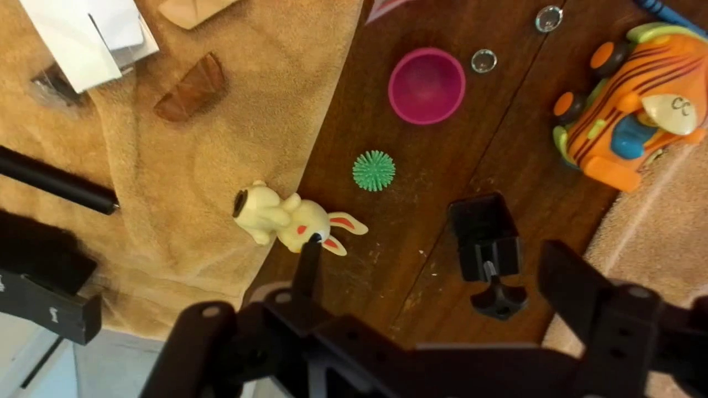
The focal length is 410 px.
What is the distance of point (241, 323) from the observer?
11.2 centimetres

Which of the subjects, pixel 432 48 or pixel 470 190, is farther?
pixel 470 190

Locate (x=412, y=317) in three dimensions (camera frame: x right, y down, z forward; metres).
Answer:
(0.073, 0.151, 0.531)

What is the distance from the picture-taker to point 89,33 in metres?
0.258

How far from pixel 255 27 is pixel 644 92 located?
0.955 feet

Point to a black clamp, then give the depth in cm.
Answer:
[480,237], 37.9 cm

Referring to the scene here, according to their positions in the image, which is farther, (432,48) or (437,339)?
(437,339)

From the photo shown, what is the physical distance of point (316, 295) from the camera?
5.33 inches

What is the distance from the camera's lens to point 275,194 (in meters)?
0.385

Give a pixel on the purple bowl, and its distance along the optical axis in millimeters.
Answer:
(427,85), 340 millimeters

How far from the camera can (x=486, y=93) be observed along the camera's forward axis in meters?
0.350

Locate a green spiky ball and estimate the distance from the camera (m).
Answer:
(374, 171), 0.368 m

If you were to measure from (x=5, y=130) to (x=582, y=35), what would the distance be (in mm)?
509

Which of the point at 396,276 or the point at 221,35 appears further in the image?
the point at 396,276

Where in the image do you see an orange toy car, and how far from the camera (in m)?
(625, 119), 0.310 m

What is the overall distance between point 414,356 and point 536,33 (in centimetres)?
31.5

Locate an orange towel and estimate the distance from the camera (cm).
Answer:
[265, 126], 37.2 cm

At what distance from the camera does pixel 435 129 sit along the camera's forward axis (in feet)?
1.223

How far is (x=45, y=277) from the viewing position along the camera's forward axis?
414 mm

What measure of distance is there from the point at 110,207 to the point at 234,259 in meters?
0.137

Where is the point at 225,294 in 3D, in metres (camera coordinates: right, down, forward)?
(-0.167, 0.118, 0.515)

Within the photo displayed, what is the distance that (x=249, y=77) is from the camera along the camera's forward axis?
0.345m
